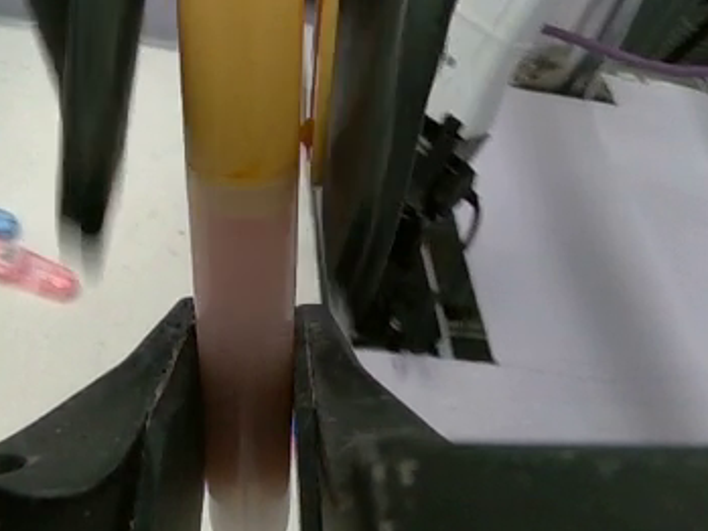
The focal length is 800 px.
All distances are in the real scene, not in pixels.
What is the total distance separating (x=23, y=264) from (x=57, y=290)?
0.030 metres

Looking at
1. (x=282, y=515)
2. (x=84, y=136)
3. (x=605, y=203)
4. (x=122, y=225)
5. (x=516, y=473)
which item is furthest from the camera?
(x=605, y=203)

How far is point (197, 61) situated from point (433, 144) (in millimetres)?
445

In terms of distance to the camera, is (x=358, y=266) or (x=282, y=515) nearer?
(x=358, y=266)

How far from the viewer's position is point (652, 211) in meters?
0.791

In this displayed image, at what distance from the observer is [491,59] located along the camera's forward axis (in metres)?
0.491

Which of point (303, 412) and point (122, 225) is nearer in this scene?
point (303, 412)

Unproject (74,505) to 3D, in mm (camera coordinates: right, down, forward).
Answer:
(-18, 16, 51)

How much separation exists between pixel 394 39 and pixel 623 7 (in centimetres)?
79.1

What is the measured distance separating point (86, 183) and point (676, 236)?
76.8 centimetres

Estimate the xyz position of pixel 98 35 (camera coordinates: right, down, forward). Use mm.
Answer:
(-29, -26, 86)

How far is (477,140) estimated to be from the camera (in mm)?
538

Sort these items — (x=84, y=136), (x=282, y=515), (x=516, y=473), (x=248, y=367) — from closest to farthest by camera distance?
(x=516, y=473) < (x=84, y=136) < (x=248, y=367) < (x=282, y=515)

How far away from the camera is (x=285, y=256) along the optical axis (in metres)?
0.109

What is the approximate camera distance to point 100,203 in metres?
0.089

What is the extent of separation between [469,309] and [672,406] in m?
0.171

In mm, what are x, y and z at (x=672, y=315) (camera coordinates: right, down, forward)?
(271, 42, 708)

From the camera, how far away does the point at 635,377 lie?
2.126 ft

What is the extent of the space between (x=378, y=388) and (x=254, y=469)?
0.039 m

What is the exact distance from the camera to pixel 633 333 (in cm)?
67.8

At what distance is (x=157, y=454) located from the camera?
0.080 m

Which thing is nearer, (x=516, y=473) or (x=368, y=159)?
(x=516, y=473)

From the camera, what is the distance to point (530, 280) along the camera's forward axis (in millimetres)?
682
